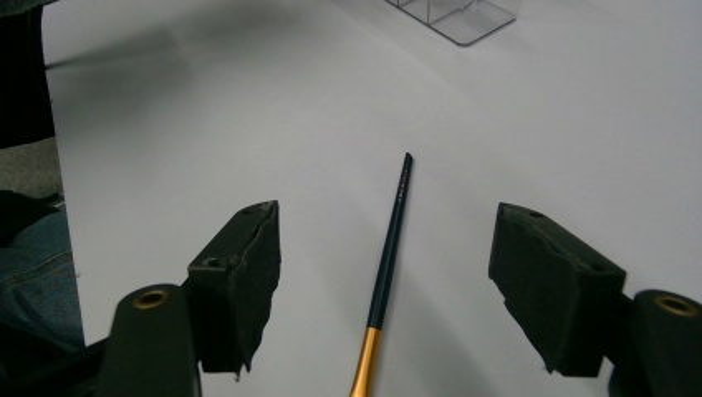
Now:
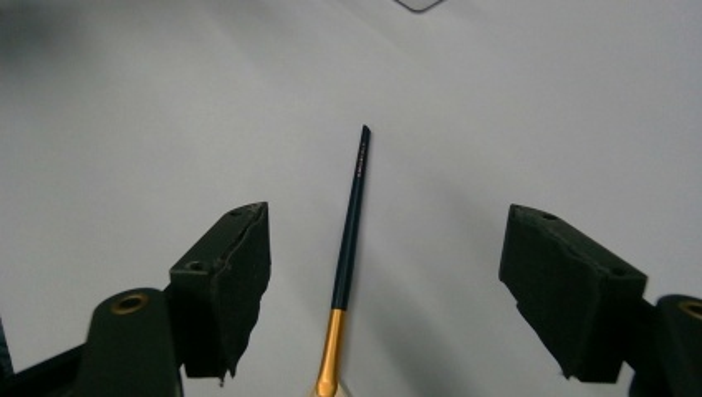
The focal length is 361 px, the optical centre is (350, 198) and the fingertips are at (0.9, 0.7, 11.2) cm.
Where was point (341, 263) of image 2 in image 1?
[379, 283]
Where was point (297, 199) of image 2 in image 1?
[341, 220]
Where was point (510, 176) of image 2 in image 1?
[542, 192]
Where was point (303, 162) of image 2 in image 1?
[348, 186]
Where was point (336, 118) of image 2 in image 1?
[381, 145]
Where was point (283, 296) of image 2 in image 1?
[325, 312]
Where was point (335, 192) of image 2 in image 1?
[377, 215]
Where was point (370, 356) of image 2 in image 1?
[400, 375]
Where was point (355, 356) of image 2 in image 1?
[387, 376]
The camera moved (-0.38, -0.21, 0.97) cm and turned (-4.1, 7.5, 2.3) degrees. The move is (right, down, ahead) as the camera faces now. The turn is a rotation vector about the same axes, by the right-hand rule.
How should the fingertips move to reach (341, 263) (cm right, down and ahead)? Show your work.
In image 1: (379, 283)
Lens distortion: small
Corrected for the turn = (379, 283) rotated by (4.1, -7.5, -2.3) degrees = (334, 256)
Disparity in x = 334 - 341 = -7 px, too small to triangulate
Estimated depth ≈ 17.4 cm
Right of the camera = (x - centre x) * depth / focal length = (341 - 350) * 17.4 / 361 = -0.4 cm
Down from the camera = (y - centre y) * depth / focal length = (263 - 198) * 17.4 / 361 = 3.1 cm
Offset = (right, down, depth) - fingertips = (-0.4, 3.1, 17.4) - (0.9, 0.7, 11.2) = (-1.3, 2.4, 6.2) cm
If I closed now, would that point be between the fingertips? no
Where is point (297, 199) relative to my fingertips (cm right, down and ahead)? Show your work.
In image 1: (341, 220)
Lens distortion: small
Corrected for the turn = (341, 220) rotated by (4.1, -7.5, -2.3) degrees = (294, 196)
Disparity in x = 294 - 297 = -3 px, too small to triangulate
Estimated depth ≈ 19.8 cm
Right of the camera = (x - centre x) * depth / focal length = (297 - 350) * 19.8 / 361 = -2.9 cm
Down from the camera = (y - centre y) * depth / focal length = (199 - 198) * 19.8 / 361 = 0.1 cm
Offset = (right, down, depth) - fingertips = (-2.9, 0.1, 19.8) - (0.9, 0.7, 11.2) = (-3.8, -0.6, 8.6) cm
If I closed now, would that point be between the fingertips? no
